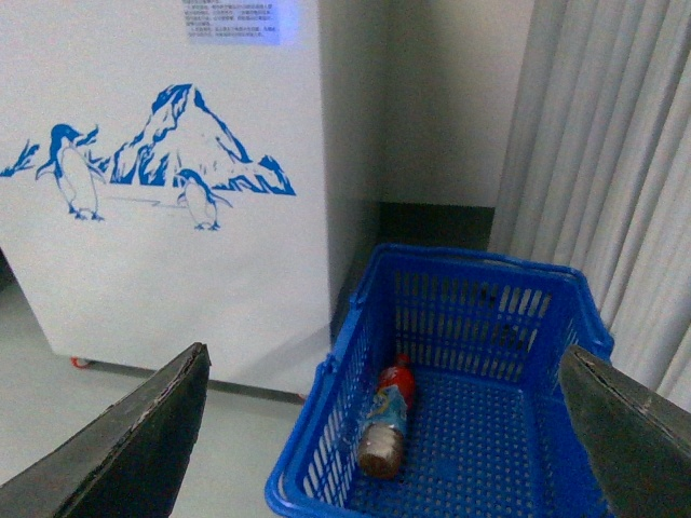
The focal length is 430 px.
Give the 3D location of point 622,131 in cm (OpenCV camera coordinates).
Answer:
(34.5, -16.6, 53.1)

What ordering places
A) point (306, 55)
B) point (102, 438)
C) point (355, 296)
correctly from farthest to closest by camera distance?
1. point (355, 296)
2. point (306, 55)
3. point (102, 438)

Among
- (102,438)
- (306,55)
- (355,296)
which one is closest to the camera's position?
(102,438)

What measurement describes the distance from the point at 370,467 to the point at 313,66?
521mm

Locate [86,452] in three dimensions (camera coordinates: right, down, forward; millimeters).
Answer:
(-40, 29, 66)

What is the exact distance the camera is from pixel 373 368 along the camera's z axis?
2.157ft

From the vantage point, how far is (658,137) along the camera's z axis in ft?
1.496

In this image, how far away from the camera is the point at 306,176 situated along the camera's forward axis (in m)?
0.487

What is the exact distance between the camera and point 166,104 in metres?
0.460

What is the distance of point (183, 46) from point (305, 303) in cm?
32.4

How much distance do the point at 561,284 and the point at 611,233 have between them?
0.363 feet

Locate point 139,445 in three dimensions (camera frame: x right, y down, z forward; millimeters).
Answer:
(-34, 30, 71)

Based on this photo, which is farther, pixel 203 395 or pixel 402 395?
pixel 402 395

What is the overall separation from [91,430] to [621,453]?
0.311ft

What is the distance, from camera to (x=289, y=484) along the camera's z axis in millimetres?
368

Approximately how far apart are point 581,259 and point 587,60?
0.317 meters

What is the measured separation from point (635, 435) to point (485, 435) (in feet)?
2.197

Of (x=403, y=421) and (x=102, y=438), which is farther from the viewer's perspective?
(x=403, y=421)

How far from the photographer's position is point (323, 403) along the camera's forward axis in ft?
1.508

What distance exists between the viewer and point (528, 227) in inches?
38.18

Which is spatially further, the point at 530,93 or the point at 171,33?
the point at 530,93

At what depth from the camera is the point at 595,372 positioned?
0.287 ft

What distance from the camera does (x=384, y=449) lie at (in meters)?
0.601
